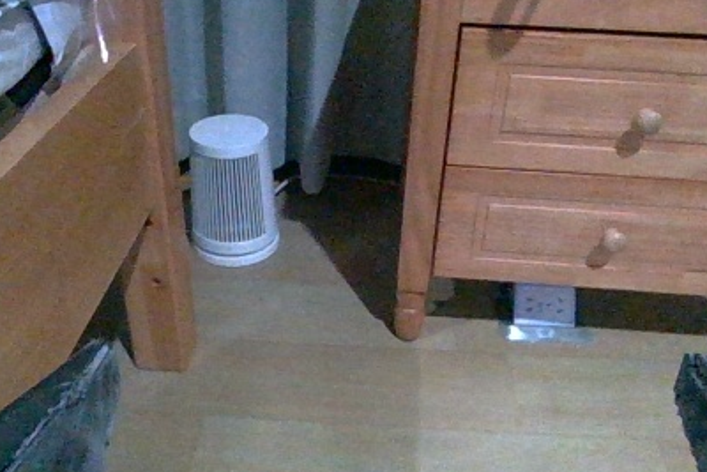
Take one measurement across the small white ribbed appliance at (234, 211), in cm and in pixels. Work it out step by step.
Physical size ≈ 20.3 cm
Edge pixels: (230, 115), (237, 265)
Apparent size = √((237 − 230)² + (265 − 115)²) = 150 px
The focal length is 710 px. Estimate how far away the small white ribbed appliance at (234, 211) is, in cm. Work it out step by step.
Depth = focal length × physical size / apparent size = 710 × 20.3 / 150 = 96.1 cm
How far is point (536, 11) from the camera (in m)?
0.64
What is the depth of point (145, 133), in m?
0.63
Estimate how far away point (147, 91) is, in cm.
62.2
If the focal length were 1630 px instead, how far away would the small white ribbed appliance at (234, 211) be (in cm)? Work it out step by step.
Depth = focal length × physical size / apparent size = 1630 × 20.3 / 150 = 220.6 cm
